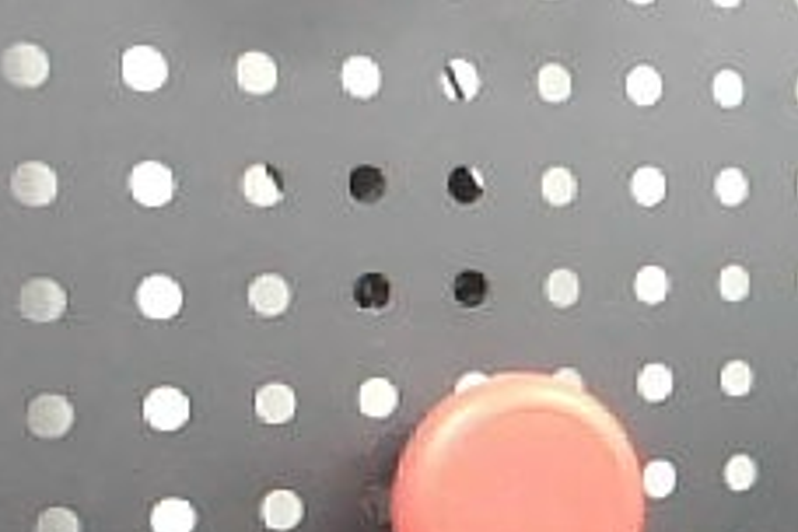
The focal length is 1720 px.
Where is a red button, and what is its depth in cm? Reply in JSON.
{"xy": [516, 502], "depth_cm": 25.3}
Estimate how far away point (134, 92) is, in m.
0.243
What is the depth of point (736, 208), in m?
0.287
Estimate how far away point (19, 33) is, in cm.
23.6
